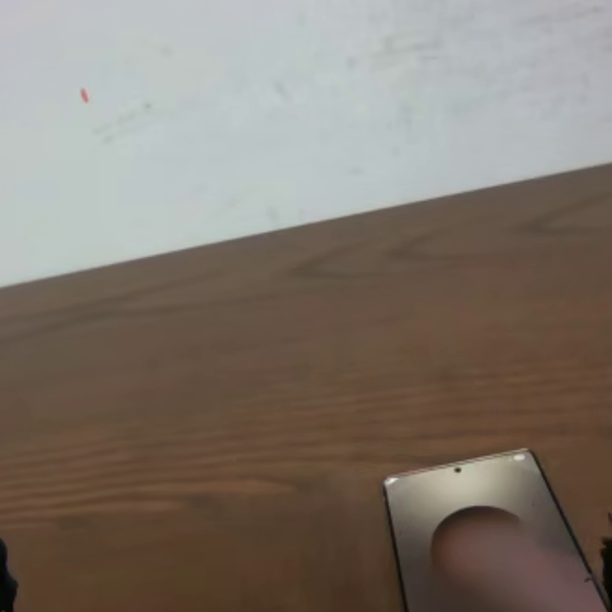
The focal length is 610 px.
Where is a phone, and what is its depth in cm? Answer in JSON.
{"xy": [505, 603], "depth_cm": 24.5}
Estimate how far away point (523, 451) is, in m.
0.296
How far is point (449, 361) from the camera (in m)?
0.383
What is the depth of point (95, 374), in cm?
45.8
